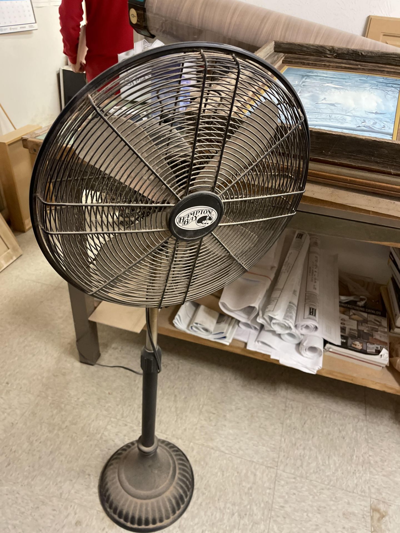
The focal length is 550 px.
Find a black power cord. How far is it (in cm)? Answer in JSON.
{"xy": [111, 366], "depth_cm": 207.0}
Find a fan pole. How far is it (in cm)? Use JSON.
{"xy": [149, 384], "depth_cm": 150.7}
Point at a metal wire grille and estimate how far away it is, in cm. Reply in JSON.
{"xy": [163, 165], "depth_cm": 103.9}
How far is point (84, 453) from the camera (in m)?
1.775
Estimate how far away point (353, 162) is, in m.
1.268
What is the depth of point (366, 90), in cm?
143.8
